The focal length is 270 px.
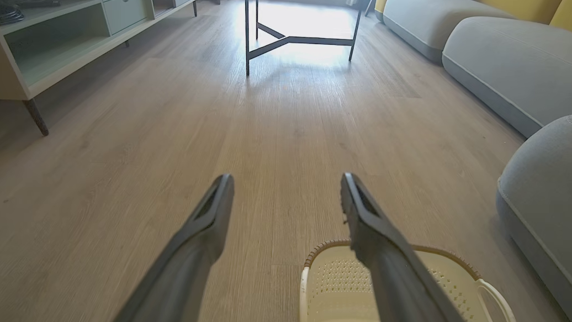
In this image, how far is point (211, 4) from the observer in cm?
277.2

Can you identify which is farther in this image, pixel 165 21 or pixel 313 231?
pixel 165 21

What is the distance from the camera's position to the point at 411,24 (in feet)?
6.192

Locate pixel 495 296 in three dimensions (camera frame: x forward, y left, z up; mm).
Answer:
(389, -312, -203)

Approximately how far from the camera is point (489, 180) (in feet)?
2.805

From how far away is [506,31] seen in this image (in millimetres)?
1135

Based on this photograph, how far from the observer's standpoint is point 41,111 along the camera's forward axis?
105.8cm

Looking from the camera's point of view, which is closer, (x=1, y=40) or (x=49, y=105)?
(x=1, y=40)

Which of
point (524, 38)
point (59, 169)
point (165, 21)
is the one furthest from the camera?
point (165, 21)

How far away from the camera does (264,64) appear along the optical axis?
153.5 centimetres

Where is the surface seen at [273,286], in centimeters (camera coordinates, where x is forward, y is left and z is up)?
(57.3, 2.8, -26.1)

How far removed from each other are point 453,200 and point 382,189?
0.210 meters

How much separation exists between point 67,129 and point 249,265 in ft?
2.868

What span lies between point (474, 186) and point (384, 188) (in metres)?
0.300

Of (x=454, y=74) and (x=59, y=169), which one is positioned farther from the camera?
(x=454, y=74)

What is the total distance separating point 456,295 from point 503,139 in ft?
2.938

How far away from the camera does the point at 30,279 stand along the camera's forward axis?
0.566 meters

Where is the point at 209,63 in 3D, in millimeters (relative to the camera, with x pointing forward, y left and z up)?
(1506, 433, 550)

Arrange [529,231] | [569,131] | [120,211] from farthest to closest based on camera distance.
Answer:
[120,211], [529,231], [569,131]

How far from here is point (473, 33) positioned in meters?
1.285

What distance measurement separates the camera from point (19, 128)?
0.970m

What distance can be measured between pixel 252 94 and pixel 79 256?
87.5 centimetres

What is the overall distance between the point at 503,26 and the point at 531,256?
115.6cm
